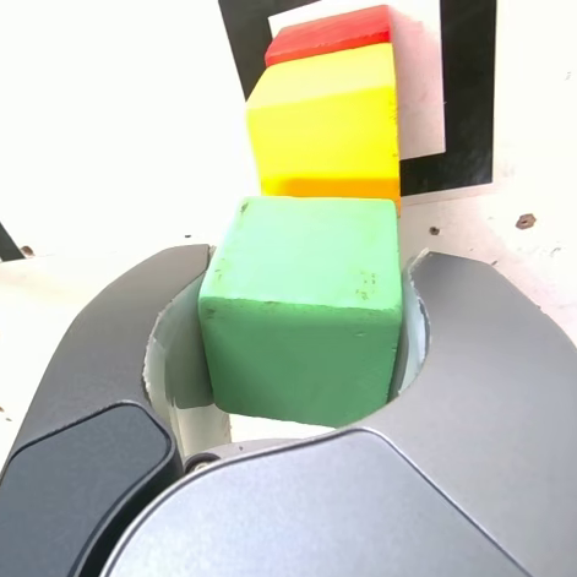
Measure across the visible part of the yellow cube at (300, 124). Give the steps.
True span ≈ 3.9 cm
Edges: (246, 127), (396, 121)
Span in the image = √((396 − 246)² + (127 − 121)²) = 150 px
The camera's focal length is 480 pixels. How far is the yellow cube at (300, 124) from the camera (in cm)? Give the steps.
Distance from the camera = focal length × true span ÷ span in the image = 480 × 3.9 ÷ 150 = 12.5 cm
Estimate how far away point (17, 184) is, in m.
0.270
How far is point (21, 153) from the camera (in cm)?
25.6
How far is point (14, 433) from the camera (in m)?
0.478
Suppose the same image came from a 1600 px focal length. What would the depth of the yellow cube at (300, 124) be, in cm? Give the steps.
Distance from the camera = focal length × true span ÷ span in the image = 1600 × 3.9 ÷ 150 = 41.6 cm
